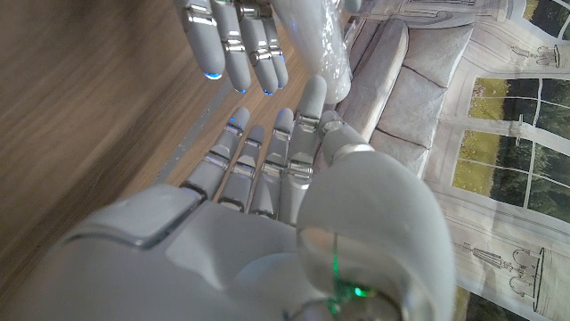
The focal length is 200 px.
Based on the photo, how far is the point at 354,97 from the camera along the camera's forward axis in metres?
0.57

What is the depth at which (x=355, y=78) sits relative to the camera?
0.59 meters

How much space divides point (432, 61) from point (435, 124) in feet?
0.58

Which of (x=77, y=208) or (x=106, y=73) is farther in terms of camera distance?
(x=77, y=208)

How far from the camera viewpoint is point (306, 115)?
0.13 metres

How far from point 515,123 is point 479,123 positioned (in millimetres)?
65

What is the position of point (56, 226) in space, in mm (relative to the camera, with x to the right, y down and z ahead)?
(-229, 54, 195)

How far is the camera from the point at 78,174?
0.635 feet

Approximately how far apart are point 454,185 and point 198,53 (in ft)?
1.92

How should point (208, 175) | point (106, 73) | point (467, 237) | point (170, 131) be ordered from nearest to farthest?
1. point (208, 175)
2. point (106, 73)
3. point (170, 131)
4. point (467, 237)

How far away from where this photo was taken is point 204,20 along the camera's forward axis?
0.337 feet

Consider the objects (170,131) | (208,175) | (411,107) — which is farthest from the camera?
(411,107)

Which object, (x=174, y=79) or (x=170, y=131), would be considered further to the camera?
(x=170, y=131)

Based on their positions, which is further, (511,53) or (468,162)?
(511,53)

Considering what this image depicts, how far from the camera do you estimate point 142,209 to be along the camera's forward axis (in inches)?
2.54

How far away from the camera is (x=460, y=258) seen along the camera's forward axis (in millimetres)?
420

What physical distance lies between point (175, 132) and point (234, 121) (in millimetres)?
169

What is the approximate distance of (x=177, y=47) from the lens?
0.23 meters

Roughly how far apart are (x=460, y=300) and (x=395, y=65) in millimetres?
549

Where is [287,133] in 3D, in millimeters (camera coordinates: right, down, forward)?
(-1, -23, 148)

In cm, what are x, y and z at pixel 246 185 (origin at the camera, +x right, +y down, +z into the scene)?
(-2.6, 1.0, 11.9)

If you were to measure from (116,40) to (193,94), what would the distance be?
0.317ft

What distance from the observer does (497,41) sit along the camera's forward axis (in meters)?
0.57
